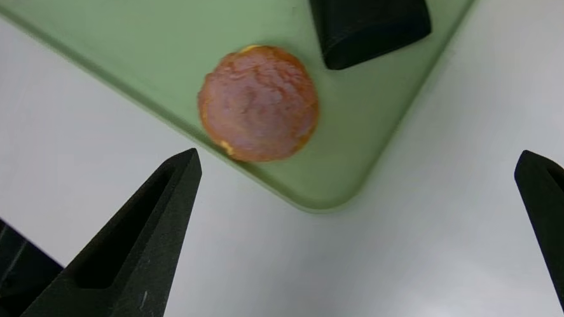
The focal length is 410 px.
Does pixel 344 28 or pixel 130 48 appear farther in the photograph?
pixel 130 48

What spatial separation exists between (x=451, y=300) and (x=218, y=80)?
7.85 inches

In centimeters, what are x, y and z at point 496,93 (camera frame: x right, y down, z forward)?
(13.8, -4.2, 25.6)

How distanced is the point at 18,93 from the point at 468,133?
35.1 centimetres

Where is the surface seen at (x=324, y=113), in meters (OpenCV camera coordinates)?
(0.030, -0.031, 0.284)

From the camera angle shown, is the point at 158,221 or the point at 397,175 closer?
the point at 158,221

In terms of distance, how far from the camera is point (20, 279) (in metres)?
0.49

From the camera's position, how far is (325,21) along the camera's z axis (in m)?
0.25

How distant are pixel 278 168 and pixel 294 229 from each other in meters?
0.04

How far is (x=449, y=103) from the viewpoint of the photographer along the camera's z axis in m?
0.26

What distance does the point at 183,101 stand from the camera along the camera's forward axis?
31.4 cm

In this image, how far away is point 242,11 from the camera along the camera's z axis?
307mm

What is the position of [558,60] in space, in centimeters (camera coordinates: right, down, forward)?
(17.5, -6.3, 24.8)

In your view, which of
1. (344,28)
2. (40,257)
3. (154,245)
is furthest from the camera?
(40,257)

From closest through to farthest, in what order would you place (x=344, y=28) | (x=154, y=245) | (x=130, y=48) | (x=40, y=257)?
(x=154, y=245), (x=344, y=28), (x=130, y=48), (x=40, y=257)

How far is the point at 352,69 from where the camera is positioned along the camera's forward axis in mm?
281

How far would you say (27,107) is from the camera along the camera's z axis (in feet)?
1.17

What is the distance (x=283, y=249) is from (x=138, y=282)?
0.693 feet

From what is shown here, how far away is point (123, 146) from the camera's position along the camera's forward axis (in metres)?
0.33

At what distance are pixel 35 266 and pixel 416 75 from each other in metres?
0.47

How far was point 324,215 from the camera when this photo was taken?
0.916 ft

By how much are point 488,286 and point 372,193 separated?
0.309 feet

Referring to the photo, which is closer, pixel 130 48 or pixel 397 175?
pixel 397 175
